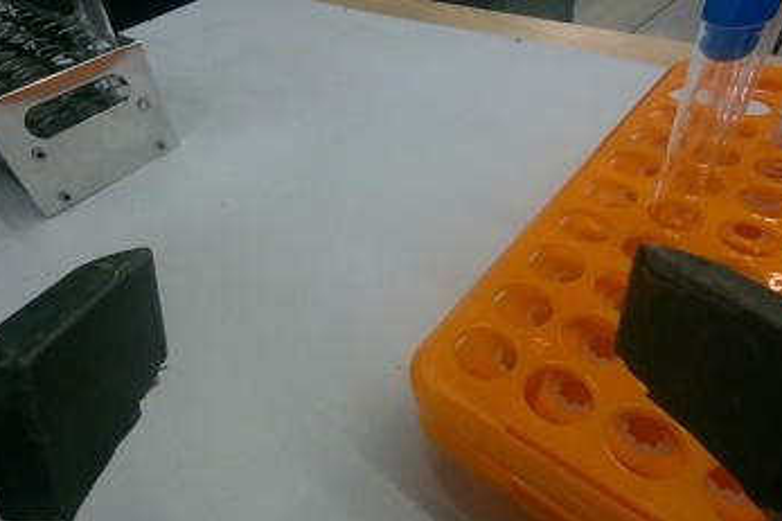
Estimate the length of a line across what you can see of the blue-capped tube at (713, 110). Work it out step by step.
Actual size ≈ 1.9 cm
Edges: (682, 102), (743, 119)
Apparent size = sqrt((743 - 682)^2 + (119 - 102)^2) = 63 px
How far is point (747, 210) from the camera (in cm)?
16.9
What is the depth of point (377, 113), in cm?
34.9
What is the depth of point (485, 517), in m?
0.156
